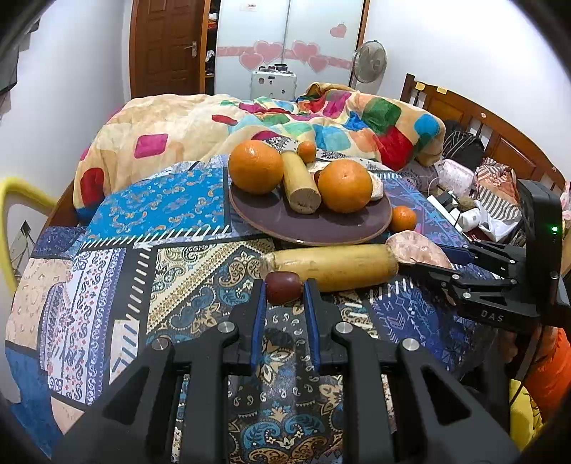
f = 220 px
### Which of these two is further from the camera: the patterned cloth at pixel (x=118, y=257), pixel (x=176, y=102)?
Pixel (x=176, y=102).

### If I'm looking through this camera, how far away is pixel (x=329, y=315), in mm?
85 mm.

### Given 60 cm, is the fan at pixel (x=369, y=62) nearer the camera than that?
No.

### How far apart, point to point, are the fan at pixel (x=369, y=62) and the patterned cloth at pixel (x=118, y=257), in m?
1.971 m.

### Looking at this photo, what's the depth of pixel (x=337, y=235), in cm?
21.5 cm.

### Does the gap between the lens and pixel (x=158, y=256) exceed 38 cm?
No.

